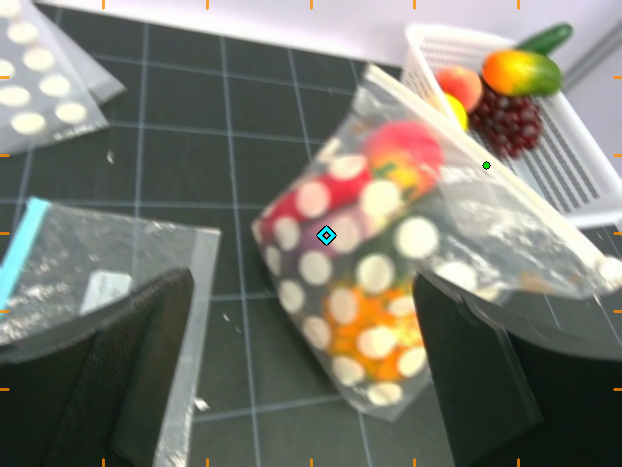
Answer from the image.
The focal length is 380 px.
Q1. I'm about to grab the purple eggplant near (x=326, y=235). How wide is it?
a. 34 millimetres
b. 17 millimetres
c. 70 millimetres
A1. a

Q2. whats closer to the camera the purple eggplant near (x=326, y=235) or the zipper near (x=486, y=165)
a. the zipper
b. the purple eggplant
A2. a

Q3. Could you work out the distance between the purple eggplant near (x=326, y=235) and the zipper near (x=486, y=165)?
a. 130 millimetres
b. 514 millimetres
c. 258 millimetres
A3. a

